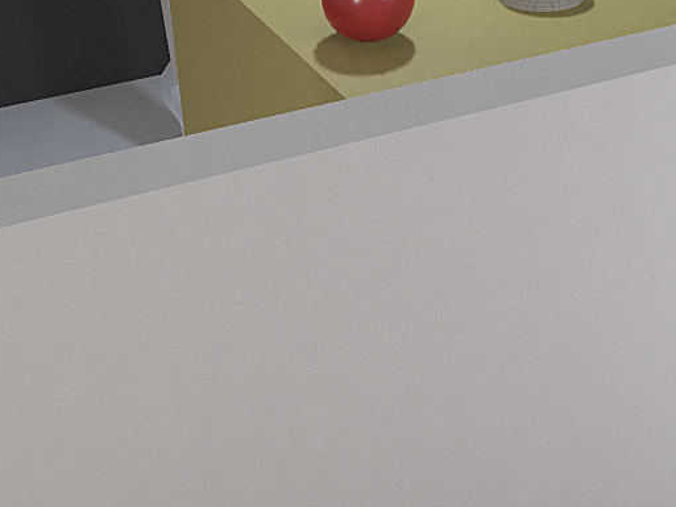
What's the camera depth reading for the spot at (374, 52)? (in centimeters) 64.9
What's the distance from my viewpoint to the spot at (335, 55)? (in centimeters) 64.5
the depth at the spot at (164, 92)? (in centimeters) 138.4
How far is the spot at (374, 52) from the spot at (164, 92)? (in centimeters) 78.5
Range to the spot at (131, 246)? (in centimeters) 20.9
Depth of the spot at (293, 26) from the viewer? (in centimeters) 68.7
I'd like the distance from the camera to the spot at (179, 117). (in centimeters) 133.6
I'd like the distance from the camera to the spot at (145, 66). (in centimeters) 168.0
